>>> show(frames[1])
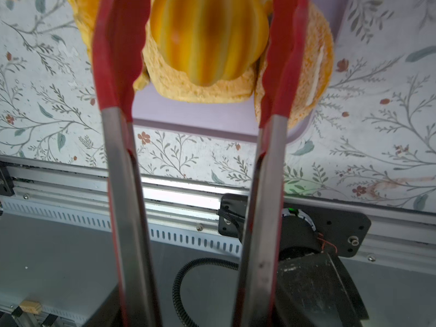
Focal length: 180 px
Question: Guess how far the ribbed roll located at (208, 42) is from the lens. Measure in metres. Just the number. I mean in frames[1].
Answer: 0.121

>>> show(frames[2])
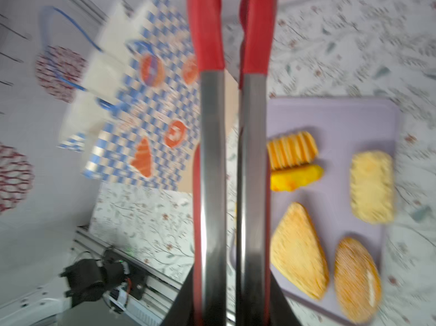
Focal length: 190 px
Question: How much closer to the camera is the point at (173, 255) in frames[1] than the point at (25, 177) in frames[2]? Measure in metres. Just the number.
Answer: 0.287

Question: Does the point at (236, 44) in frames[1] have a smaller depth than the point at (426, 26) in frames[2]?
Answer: Yep

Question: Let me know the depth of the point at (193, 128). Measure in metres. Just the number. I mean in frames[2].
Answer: 0.395

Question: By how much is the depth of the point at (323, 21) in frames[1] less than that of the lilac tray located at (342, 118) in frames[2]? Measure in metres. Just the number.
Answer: 0.200

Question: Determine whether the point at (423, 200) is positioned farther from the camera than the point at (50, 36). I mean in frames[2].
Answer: Nope

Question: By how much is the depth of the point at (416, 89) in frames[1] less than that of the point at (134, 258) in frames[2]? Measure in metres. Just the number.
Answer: 0.377

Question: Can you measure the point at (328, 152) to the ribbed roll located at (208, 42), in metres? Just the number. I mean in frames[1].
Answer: 0.196

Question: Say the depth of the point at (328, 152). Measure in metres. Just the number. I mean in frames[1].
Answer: 0.242

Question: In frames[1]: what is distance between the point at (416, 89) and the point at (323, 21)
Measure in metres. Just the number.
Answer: 0.129

